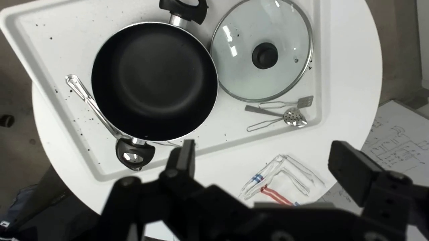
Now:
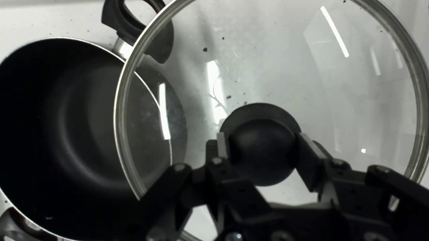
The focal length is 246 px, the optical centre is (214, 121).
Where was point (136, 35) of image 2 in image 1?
[186, 12]
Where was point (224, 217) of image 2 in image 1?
on the gripper
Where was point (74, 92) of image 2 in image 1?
[124, 59]
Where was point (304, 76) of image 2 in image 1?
[271, 11]
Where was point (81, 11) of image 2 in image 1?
out of view
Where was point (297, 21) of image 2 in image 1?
out of view
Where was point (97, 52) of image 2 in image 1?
[142, 27]
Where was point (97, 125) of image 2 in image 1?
[146, 77]
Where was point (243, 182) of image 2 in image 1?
on the gripper
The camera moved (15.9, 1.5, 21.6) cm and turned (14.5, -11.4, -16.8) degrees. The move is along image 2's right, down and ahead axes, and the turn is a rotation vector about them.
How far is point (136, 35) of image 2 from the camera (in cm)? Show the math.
In image 1: (186, 12)
Lens distortion: small
With the camera's turn undone = (186, 12) rotated by (-14.5, 11.4, 16.8) degrees = (257, 83)
Shift in x = 257 - 136 = 121 px
Pixels from centre = 257 - 214 = 43 px
Depth = (focal length × move right - pixels from centre × move ahead) / shift = (246 × 15.9 - 43 × 21.6) / 121 = (3911.4 - 928.8) / 121 = 2982.6 / 121 = 24.6 cm
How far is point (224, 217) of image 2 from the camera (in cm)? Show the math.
In image 1: it moves with the camera, so can't triangulate
Estimated depth ≈ 10.3 cm
